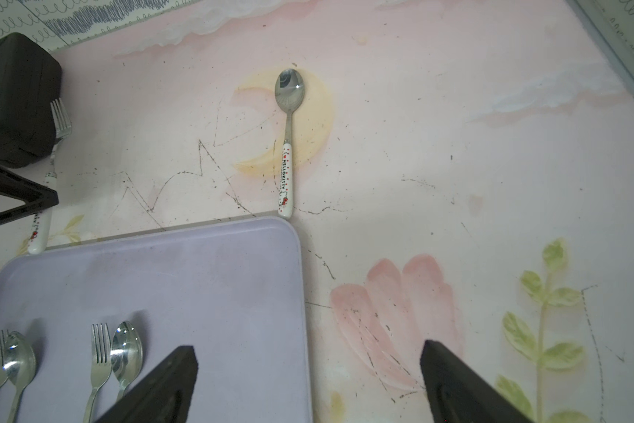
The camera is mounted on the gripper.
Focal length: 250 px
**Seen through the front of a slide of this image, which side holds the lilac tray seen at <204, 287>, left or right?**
left

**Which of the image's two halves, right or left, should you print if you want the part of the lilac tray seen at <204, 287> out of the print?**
right

